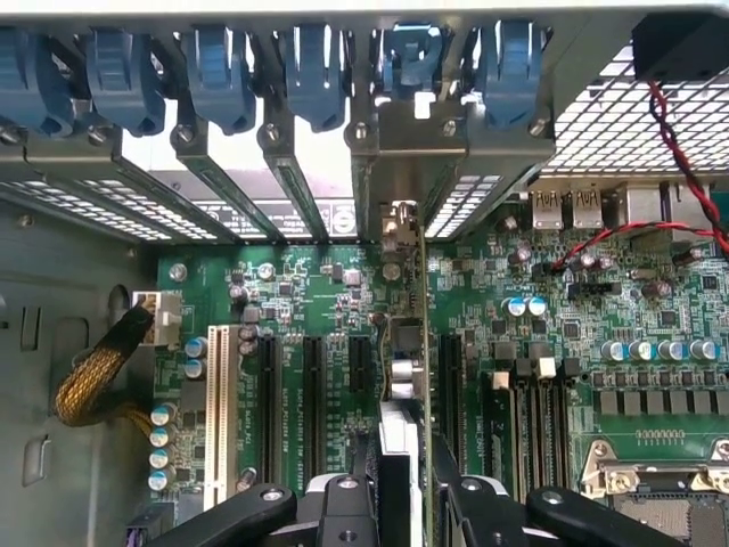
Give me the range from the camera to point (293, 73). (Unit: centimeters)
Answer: Point (293, 73) is at a depth of 9 cm.
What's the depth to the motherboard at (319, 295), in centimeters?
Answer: The motherboard at (319, 295) is at a depth of 21 cm.
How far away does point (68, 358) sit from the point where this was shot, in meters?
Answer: In camera coordinates, point (68, 358) has a depth of 0.16 m.
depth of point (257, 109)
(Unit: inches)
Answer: From where the picture was taken, point (257, 109) is about 4 in away.
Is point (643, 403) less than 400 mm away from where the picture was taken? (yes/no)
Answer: yes
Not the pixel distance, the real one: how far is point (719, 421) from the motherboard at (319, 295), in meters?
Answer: The distance of point (719, 421) from the motherboard at (319, 295) is about 0.19 m.
